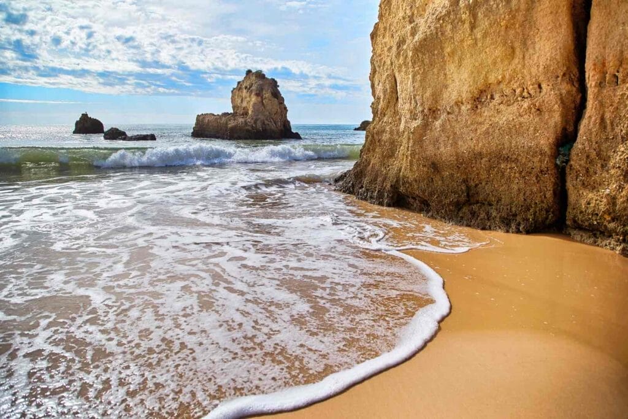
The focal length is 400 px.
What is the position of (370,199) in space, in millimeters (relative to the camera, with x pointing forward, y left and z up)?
(7480, -1059, 185)

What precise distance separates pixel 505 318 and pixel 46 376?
9.58 ft

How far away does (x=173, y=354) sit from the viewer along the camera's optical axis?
240cm

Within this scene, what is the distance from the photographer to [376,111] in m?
7.87

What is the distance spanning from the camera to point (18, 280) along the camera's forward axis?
351cm

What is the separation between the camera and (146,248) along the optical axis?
448 centimetres

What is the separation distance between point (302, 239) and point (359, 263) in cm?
109

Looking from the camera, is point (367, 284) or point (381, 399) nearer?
point (381, 399)

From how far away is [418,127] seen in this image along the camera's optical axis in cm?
614

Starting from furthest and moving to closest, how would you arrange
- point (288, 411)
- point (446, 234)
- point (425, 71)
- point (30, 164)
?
point (30, 164), point (425, 71), point (446, 234), point (288, 411)

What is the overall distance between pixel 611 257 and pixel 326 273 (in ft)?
9.37

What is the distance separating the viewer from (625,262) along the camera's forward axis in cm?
382

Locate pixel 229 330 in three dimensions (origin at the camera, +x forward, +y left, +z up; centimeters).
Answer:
(269, 58, -82)

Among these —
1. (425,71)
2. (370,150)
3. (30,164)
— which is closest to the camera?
(425,71)

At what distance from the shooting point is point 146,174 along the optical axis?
12.1 metres

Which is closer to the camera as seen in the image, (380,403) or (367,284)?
(380,403)

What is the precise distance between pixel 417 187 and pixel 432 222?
2.41ft

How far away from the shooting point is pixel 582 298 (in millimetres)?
3125

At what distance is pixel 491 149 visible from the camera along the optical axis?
5.14 m

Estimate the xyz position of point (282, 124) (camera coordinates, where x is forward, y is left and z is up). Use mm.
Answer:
(41094, 3273, 8771)

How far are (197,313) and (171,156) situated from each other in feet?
45.8

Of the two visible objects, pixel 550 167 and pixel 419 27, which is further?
pixel 419 27

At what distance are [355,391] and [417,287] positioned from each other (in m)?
1.51
